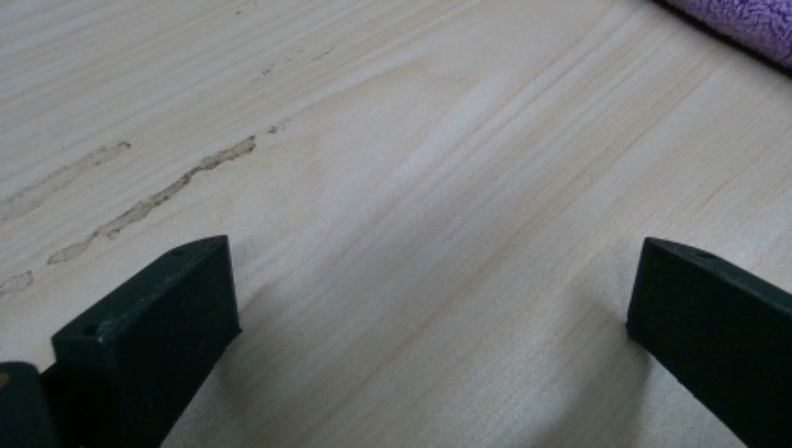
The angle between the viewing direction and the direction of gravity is 26°.
